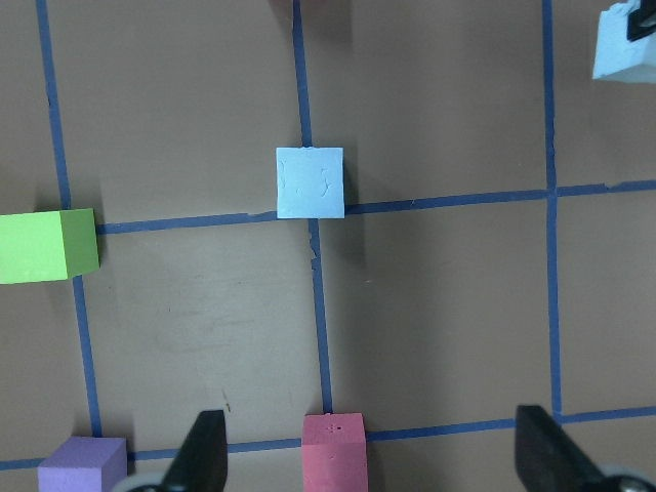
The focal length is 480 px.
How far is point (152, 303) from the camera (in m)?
0.481
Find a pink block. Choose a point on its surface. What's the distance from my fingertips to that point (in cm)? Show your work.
Where the fingertips would meet: at (367, 418), depth ≈ 16.0 cm
Pink block: at (333, 448), depth ≈ 43.7 cm
Ahead = object depth - fingertip depth = 43.7 - 16.0 = 27.7 cm
Right of the fingertips ≈ -1.0 cm
Down from the fingertips ≈ 12.7 cm
Straight-line distance = √(ahead² + right² + down²) = √(27.7² + (-1.0)² + 12.7²) = 30.5 cm
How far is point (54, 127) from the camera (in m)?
0.461
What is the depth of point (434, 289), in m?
0.484
